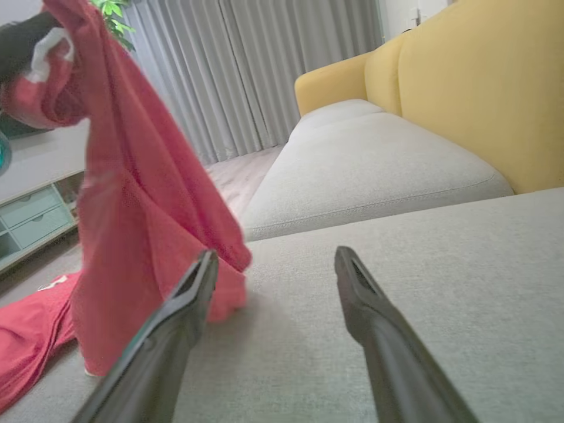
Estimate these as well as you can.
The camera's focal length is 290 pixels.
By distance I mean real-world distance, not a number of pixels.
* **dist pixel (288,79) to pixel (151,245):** 365 centimeters
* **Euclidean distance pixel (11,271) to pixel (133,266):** 262 centimeters
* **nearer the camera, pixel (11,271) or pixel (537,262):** Pixel (537,262)
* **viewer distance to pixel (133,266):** 23 centimeters
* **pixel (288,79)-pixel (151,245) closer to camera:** Pixel (151,245)
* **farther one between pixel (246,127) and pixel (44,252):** Pixel (246,127)
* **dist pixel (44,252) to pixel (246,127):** 254 centimeters
